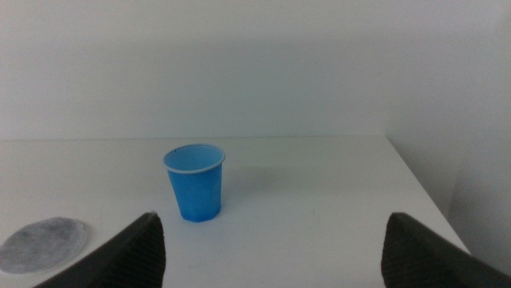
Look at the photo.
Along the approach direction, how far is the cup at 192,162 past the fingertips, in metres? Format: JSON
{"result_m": 0.312}

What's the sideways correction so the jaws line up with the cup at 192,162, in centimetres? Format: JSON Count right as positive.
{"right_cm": -8.4}

